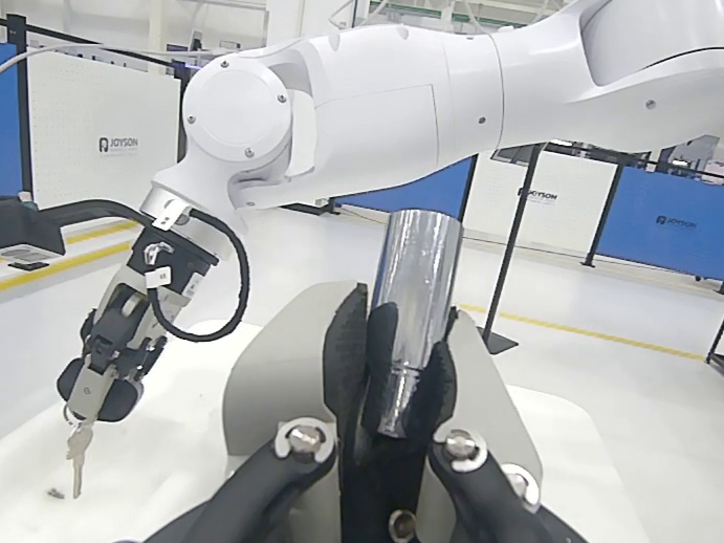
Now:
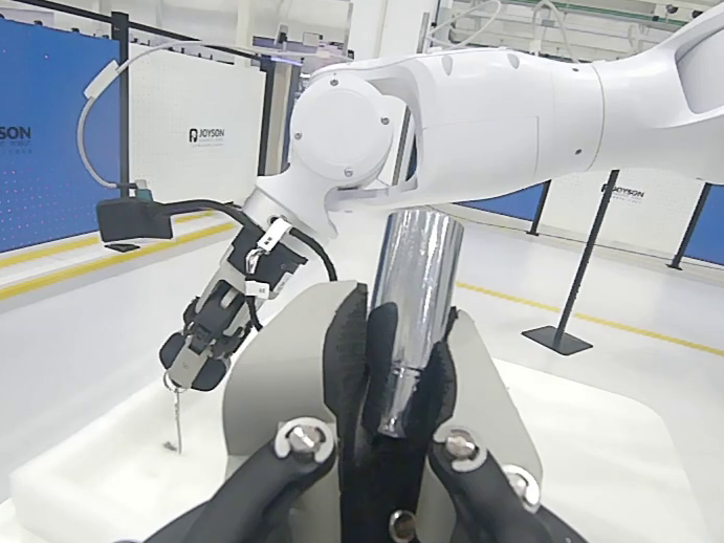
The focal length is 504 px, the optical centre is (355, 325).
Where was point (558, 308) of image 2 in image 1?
[484, 309]
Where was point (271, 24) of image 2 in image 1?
[185, 32]
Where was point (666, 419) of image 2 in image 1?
[591, 411]
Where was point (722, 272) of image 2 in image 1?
[630, 267]
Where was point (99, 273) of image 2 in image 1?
out of view
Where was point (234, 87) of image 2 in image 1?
[146, 95]
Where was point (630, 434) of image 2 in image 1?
[559, 434]
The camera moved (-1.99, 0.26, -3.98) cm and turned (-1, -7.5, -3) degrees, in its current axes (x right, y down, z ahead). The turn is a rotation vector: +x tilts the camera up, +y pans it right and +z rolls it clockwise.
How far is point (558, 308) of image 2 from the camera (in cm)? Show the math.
Match in image 1: (484, 309)
Lens distortion: small
Without the rotation = (484, 309) rotated by (1, 7.5, 3) degrees = (558, 308)
Disparity in x = 558 - 558 = 0 px, too small to triangulate
Depth by eye: about 312.2 cm
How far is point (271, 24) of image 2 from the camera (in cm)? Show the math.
Match in image 1: (185, 32)
Lens distortion: too large to triangulate
Depth by eye: about 542.0 cm
